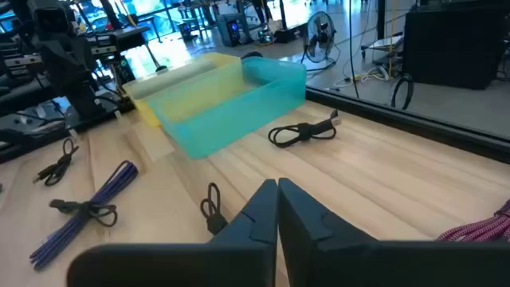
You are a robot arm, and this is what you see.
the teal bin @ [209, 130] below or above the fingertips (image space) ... above
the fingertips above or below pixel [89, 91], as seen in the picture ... below
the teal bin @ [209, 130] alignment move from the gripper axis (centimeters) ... left 7.4 / down 5.8
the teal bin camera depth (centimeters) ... 38.0
